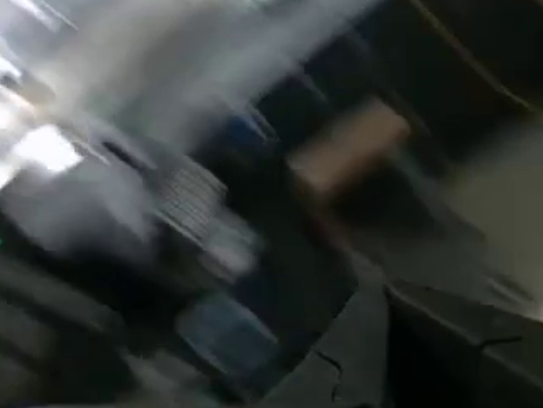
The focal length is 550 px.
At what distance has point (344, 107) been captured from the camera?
4.205m

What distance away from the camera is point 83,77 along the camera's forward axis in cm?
379.6

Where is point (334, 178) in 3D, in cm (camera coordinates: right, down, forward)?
(27.5, -10.9, 235.0)

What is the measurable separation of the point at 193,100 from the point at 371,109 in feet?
4.376

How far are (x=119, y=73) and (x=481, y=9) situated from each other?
8.798 feet

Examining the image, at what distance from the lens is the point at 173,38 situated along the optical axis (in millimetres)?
3985

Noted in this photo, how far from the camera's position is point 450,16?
4.055 meters

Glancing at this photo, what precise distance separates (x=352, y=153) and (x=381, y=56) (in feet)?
6.757

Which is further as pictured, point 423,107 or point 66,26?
point 423,107

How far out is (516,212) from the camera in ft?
10.103

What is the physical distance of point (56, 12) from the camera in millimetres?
3683

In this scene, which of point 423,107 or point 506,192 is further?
point 423,107

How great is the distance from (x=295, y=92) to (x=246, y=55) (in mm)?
458

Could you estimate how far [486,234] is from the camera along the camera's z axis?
121.79 inches

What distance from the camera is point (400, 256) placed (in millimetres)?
2758

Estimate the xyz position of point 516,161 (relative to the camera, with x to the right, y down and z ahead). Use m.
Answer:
(1.764, -0.305, 3.763)

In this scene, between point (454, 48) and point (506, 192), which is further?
point (454, 48)

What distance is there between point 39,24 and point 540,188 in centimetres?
330.1

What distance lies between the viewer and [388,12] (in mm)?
4112

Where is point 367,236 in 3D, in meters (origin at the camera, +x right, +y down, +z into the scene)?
(0.629, 0.208, 3.500)

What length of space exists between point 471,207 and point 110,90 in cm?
258.1
